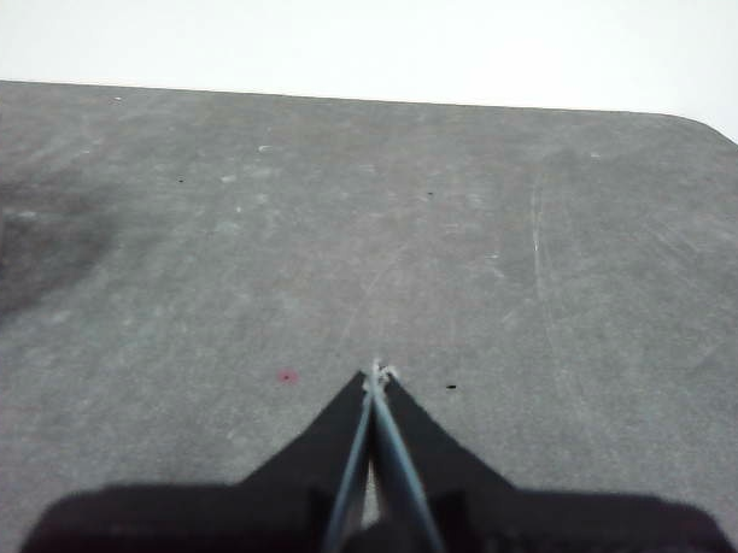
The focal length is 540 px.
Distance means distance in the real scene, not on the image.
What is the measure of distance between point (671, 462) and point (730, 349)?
0.110 meters

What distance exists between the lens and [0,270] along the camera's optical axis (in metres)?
0.364

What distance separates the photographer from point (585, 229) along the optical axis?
44.5 centimetres

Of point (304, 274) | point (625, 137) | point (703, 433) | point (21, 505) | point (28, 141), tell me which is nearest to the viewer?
point (21, 505)

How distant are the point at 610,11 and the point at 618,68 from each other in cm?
7.0

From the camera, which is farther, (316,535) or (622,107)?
(622,107)

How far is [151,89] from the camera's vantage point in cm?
72.0

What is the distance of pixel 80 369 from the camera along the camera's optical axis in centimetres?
29.1

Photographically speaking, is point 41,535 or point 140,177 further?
point 140,177

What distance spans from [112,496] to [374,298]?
0.985ft

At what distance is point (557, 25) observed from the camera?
0.664 m

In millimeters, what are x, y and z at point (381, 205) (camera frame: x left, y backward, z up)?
(-11, -468, 61)

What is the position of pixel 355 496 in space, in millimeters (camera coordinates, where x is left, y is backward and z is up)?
(2, -98, -40)

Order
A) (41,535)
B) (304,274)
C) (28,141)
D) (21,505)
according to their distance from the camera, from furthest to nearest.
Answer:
1. (28,141)
2. (304,274)
3. (21,505)
4. (41,535)

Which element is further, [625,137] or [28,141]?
[625,137]

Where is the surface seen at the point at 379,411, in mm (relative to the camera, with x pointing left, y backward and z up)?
(-2, -108, -27)

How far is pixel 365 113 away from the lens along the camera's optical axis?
676 millimetres

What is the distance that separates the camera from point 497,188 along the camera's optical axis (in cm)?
50.6

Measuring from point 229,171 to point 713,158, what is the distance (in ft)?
1.694

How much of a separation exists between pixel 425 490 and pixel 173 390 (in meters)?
0.231

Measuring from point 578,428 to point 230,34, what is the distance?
0.626m

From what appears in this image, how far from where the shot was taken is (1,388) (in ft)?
0.911

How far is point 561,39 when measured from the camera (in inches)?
26.44
